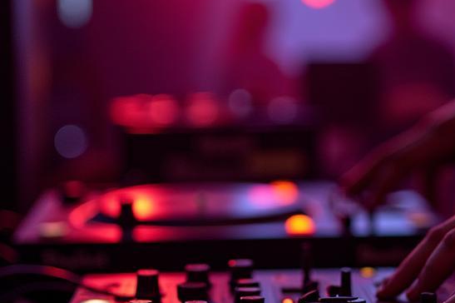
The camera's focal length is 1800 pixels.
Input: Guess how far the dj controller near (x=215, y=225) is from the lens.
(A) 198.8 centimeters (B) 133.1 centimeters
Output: A
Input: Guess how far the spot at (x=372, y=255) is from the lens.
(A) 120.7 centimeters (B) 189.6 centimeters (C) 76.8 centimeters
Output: B
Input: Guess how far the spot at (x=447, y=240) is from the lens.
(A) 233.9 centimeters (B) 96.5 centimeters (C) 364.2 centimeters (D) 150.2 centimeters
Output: D
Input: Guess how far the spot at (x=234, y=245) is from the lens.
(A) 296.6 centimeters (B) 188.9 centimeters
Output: B
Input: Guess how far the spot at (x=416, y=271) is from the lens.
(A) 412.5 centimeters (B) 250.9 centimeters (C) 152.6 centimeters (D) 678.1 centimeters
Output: C
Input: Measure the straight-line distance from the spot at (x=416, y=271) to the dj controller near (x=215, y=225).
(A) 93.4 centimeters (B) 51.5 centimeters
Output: B
